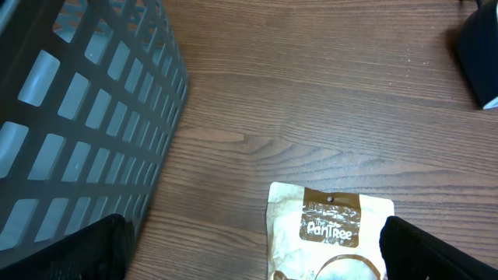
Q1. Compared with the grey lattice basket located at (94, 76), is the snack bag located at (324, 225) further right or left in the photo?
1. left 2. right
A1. 2.

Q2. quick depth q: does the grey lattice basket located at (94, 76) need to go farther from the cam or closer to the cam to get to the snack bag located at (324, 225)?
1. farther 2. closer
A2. 1.

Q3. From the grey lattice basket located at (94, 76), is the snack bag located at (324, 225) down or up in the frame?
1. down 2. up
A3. 1.

